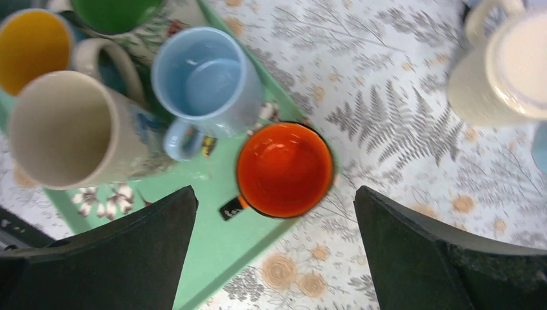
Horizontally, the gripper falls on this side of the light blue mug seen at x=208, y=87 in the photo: right
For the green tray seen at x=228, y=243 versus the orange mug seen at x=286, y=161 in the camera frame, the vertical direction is down.
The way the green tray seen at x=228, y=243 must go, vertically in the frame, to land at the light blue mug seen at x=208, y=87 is up.
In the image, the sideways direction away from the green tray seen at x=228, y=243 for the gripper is right.
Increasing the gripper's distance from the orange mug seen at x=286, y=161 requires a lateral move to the left.
